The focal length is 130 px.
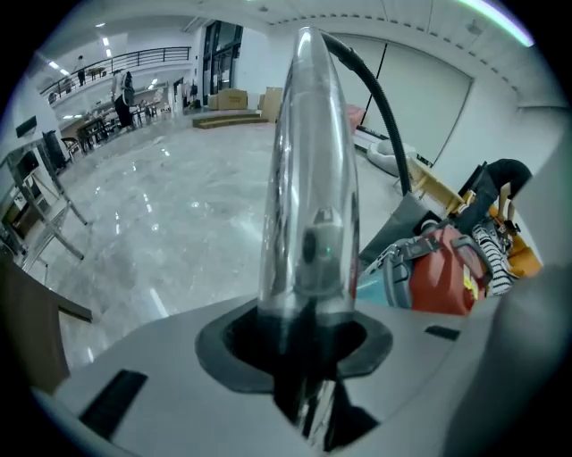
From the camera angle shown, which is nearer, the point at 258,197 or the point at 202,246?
the point at 202,246

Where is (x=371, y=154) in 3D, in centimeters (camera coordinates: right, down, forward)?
(139.6, -123.9, 191.3)

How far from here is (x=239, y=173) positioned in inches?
40.33

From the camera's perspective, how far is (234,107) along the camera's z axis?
2883mm

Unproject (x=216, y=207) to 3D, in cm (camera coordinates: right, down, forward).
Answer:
(-42.1, -12.0, 73.3)

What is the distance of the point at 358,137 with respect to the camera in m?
2.35

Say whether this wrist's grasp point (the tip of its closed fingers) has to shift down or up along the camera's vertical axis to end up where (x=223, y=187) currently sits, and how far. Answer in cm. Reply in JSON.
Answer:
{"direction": "up", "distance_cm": 33.3}

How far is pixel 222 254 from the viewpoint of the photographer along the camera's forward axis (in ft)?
1.81

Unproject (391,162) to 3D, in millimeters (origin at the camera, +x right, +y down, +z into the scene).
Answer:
(1586, -1017, 1658)

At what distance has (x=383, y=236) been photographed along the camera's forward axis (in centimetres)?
46.3

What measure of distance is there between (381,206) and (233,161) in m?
1.42

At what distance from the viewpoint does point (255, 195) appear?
0.85 metres

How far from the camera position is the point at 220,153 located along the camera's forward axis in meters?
1.28

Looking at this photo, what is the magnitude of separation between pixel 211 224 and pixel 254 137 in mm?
1813

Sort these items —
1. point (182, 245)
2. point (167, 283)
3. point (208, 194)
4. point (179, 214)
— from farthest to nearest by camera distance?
point (208, 194) → point (179, 214) → point (182, 245) → point (167, 283)

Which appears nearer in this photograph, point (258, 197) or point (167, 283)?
point (167, 283)

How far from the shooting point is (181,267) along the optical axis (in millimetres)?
475

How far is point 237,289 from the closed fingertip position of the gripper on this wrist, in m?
0.45

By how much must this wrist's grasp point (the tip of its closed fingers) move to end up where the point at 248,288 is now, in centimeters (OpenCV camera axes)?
(-15.9, 17.9, 37.0)

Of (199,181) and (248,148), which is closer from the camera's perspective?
(199,181)

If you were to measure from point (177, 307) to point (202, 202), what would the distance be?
0.60 meters

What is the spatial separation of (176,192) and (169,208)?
174 mm

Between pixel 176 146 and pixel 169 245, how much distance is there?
1.74 meters

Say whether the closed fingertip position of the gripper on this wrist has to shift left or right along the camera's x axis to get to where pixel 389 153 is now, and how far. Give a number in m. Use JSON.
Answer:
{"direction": "right", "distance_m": 1.658}

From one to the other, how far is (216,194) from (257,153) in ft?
2.79

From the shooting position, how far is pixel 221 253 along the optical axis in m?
0.56

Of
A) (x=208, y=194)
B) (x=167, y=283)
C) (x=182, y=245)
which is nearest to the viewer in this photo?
(x=167, y=283)
